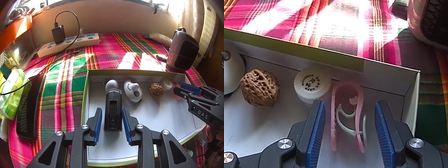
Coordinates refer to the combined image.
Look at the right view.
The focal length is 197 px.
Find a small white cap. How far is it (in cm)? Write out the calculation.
Location: (313, 85)
Edges: (297, 94), (326, 72)
Span in the image = sqrt((326 - 297)**2 + (94 - 72)**2) = 36 px
True span ~ 2.6 cm
Depth = focal length * true span / span in the image = 197 * 2.6 / 36 = 14.2 cm
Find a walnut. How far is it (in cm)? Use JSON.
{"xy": [260, 87], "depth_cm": 12.7}
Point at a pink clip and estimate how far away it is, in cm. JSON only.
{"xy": [347, 120], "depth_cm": 13.1}
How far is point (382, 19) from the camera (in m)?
0.20
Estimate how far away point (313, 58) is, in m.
0.14
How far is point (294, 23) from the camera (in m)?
0.20
